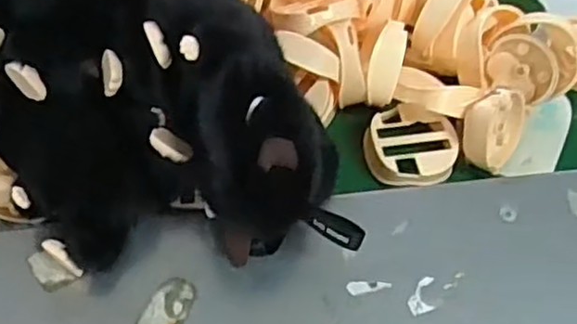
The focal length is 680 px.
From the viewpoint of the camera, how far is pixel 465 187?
407 millimetres

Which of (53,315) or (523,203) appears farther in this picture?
(523,203)

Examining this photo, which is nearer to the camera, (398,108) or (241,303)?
(241,303)

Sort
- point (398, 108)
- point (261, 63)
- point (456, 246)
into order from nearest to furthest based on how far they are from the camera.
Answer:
point (261, 63) < point (456, 246) < point (398, 108)

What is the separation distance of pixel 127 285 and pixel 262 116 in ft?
0.387

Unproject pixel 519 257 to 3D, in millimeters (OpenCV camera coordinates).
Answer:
(127, 53, 385)

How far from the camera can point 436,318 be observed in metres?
0.362

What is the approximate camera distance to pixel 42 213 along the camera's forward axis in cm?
35.2

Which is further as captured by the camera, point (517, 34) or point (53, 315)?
point (517, 34)

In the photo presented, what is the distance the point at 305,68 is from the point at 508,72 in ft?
0.441

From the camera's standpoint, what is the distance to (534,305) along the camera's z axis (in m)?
0.369

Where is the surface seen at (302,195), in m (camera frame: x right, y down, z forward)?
(0.007, 0.017, 0.345)

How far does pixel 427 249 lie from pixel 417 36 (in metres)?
0.151

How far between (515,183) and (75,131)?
0.844 ft

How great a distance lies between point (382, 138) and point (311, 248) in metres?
0.092

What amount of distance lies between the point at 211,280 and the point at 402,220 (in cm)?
11.3

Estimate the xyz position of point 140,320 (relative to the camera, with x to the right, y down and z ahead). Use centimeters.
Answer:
(-7.8, 8.4, 35.0)

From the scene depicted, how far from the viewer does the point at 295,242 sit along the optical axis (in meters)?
0.380

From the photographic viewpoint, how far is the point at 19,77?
0.362 metres

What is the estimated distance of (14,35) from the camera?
0.366 metres

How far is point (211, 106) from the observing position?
0.334 meters

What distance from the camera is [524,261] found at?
384 millimetres

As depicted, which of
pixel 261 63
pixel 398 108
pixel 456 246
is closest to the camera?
pixel 261 63
